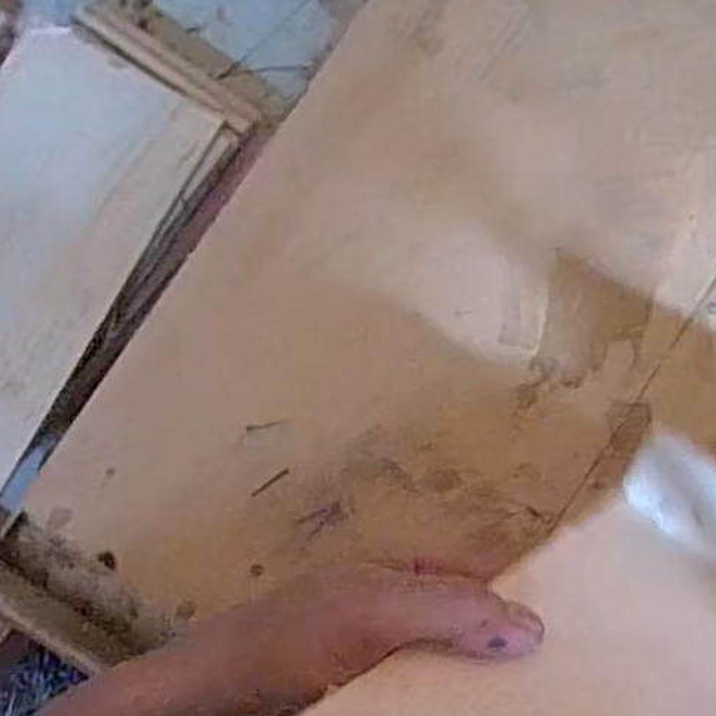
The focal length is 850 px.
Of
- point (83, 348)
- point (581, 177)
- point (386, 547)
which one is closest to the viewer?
point (386, 547)

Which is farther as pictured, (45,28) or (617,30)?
(45,28)

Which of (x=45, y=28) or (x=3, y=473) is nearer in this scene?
(x=3, y=473)

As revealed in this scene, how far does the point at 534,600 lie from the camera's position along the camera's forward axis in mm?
255

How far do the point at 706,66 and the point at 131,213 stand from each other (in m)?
0.30

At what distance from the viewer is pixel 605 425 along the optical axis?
39.2 centimetres

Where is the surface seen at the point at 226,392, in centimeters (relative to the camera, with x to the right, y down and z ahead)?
(-6.1, 1.8, 40.5)

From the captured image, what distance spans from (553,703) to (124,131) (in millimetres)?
390

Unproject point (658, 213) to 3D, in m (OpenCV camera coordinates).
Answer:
(0.143, -0.066, 0.417)

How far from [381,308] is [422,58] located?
12.5 centimetres

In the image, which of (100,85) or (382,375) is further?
(100,85)

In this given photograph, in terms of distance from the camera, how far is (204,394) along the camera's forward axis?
1.326ft

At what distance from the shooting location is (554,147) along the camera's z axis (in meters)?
0.43

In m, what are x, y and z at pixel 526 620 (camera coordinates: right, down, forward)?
(0.049, 0.077, 0.240)

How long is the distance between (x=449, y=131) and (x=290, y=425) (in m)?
0.16

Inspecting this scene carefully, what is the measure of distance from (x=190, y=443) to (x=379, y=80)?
19.9cm

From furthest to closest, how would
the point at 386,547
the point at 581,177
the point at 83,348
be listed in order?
the point at 83,348 → the point at 581,177 → the point at 386,547

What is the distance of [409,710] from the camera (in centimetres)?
21.8

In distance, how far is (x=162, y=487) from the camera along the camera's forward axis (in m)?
0.40

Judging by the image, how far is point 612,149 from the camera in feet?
1.40

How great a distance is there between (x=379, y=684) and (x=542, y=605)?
6.1 cm

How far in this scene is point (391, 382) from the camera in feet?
1.33

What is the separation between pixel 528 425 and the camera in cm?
39.5
